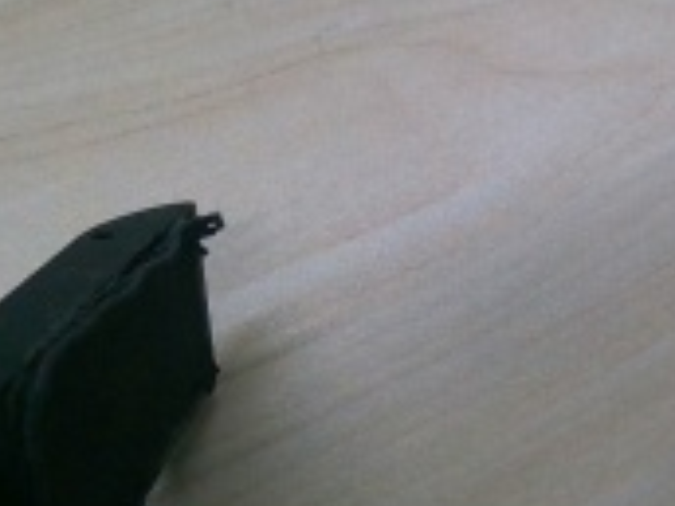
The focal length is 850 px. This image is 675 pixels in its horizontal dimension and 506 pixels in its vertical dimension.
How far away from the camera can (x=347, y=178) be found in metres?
0.116

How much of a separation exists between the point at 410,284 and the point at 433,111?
0.026 metres

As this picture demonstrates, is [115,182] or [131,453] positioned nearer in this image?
[131,453]

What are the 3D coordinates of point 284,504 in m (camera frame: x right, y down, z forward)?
(-0.005, 0.028, 0.099)

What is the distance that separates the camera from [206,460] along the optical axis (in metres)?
0.103

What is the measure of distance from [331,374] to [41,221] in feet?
0.148

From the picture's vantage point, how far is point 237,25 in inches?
5.13

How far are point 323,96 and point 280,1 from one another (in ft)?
0.063

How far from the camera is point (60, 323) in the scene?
2.84 inches

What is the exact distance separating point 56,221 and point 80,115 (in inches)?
0.66

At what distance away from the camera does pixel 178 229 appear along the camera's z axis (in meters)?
0.089

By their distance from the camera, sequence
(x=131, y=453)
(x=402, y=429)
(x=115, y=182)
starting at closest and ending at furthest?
1. (x=131, y=453)
2. (x=402, y=429)
3. (x=115, y=182)

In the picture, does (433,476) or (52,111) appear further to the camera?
(52,111)

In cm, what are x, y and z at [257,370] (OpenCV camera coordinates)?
(-0.9, 1.4, 10.7)

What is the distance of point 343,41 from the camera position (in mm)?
126

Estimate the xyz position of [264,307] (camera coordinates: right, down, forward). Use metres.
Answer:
(-0.009, 0.007, 0.110)

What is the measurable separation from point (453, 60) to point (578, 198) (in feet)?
0.093

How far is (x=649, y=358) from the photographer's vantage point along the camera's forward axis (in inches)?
3.90

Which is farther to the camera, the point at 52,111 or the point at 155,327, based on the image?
the point at 52,111

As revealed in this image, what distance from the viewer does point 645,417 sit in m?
0.097

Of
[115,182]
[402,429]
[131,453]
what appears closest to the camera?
[131,453]

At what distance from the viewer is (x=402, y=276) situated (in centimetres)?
10.9

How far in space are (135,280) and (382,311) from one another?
0.036 m
